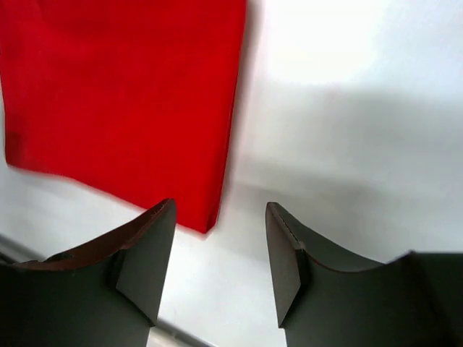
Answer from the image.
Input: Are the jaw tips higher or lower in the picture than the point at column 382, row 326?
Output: higher
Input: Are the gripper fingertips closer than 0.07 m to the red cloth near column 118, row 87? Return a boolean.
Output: false
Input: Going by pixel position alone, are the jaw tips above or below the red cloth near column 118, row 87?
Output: below
